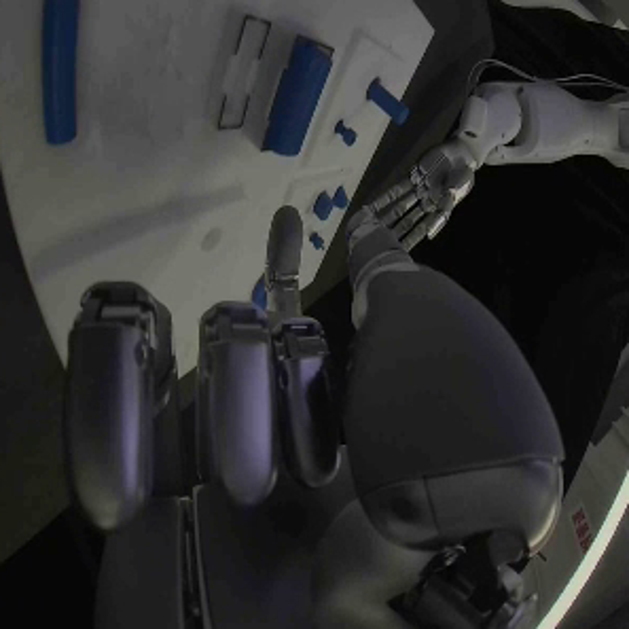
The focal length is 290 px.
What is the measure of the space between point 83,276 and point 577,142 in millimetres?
641

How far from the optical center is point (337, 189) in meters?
0.34

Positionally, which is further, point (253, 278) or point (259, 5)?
point (253, 278)

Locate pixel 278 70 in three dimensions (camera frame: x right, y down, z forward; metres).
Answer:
(-0.024, -0.116, 0.145)

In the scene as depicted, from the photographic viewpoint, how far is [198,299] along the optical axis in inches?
9.66

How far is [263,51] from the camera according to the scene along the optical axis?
0.430 feet

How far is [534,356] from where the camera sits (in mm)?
847

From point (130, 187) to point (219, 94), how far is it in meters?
0.07

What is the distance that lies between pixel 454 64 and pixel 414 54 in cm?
19.5

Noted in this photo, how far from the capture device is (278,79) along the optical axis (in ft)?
0.49

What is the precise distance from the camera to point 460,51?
0.36m

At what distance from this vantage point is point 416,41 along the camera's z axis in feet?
0.81

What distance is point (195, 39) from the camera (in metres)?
0.11

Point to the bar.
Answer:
(60, 30)

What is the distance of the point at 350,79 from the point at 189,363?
0.972 ft

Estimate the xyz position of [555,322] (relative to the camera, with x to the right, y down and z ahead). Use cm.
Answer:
(89.0, 4.5, 82.7)

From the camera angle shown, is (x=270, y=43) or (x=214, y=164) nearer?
(x=270, y=43)

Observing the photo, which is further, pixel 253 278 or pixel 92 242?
pixel 253 278
